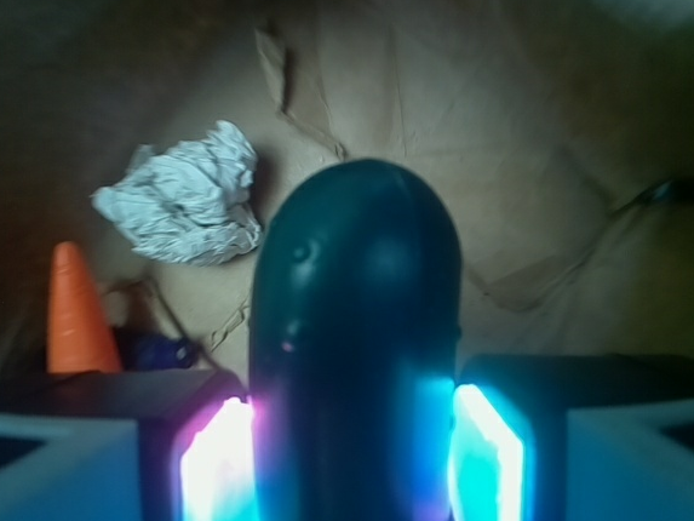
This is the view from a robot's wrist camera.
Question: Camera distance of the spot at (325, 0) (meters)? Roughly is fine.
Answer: 0.16 m

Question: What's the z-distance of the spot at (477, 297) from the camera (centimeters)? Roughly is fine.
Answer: 16 cm

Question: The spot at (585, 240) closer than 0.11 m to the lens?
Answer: no

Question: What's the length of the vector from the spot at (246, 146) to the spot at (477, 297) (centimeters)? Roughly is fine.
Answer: 10 cm

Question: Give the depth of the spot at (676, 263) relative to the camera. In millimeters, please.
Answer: 114 mm

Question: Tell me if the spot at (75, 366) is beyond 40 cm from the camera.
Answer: no

